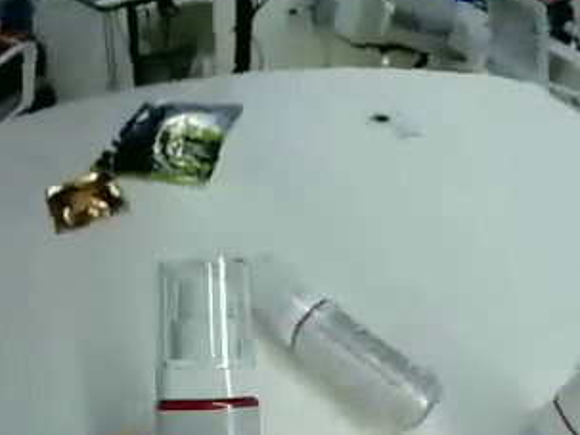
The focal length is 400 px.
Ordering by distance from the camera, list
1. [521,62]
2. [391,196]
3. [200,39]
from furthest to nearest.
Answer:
[200,39] → [521,62] → [391,196]

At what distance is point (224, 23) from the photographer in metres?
1.805

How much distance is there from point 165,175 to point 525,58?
1758 mm

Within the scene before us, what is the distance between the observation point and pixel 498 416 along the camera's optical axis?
20.2cm

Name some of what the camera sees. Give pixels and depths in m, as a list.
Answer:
- white table (469,227): 0.340 m

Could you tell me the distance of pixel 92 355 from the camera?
0.200 m

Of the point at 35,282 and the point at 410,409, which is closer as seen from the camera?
the point at 410,409

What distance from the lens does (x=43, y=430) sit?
0.158m

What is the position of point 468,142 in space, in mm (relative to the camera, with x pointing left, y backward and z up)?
(-228, -475, 98)

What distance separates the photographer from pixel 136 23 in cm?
143.1

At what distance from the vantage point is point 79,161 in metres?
0.348

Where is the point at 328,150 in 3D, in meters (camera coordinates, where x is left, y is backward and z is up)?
(-0.040, -0.403, 0.067)

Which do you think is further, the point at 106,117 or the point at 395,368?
the point at 106,117

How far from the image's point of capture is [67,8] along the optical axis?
1.359 m

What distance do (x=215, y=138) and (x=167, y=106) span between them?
9.9 cm

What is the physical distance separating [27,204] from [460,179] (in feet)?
1.371

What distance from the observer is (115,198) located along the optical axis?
0.308 metres

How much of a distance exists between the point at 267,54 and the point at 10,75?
1298mm
